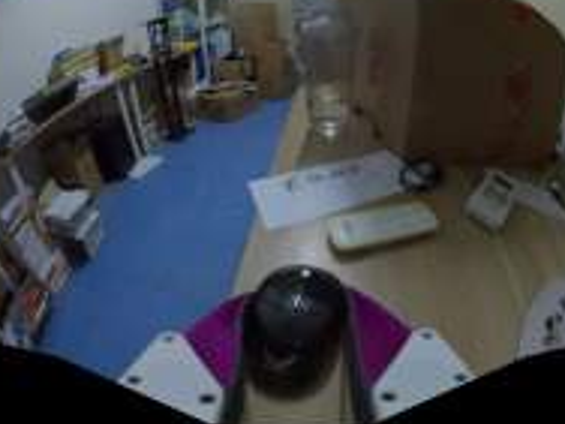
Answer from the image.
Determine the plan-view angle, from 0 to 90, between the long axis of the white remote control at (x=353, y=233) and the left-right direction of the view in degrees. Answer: ~8 degrees
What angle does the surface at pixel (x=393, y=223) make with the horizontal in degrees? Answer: ~3 degrees
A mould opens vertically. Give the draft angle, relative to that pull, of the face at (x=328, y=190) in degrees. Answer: ~89 degrees
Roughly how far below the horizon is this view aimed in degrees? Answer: ~42 degrees
